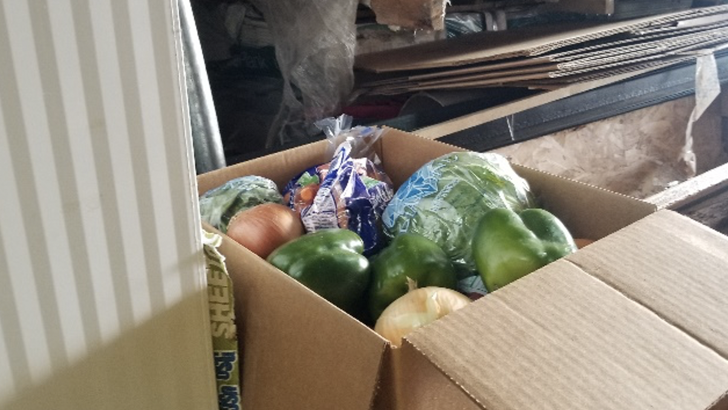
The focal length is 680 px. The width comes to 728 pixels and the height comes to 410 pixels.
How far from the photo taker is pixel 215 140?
117 centimetres

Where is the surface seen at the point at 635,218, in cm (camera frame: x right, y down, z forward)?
(32, 2, 80)

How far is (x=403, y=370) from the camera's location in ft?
1.86

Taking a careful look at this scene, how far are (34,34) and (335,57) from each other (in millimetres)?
1022

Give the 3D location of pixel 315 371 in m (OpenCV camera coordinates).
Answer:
(-0.05, 0.16, 0.64)

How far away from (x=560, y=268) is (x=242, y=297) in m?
0.34

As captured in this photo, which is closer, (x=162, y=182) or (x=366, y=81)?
(x=162, y=182)

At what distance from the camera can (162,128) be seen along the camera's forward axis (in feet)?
1.88

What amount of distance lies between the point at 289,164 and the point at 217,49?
2.72ft

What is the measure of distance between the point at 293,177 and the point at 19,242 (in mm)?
568

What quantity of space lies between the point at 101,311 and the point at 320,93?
0.99 metres

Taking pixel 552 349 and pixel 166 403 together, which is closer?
pixel 552 349

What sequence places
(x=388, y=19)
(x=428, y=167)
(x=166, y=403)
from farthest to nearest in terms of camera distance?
(x=388, y=19)
(x=428, y=167)
(x=166, y=403)

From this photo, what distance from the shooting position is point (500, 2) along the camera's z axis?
6.28 ft

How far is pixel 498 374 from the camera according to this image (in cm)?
53

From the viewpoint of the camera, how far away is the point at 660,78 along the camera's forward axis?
72.7 inches

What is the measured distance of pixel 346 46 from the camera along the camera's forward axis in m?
1.47

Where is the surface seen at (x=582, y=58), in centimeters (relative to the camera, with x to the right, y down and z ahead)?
(50, -34, 153)

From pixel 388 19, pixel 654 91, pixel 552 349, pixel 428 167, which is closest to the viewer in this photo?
pixel 552 349

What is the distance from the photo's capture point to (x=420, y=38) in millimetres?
1843

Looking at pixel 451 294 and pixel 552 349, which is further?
pixel 451 294

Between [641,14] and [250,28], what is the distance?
3.43 ft

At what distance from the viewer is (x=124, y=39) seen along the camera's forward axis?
0.53m
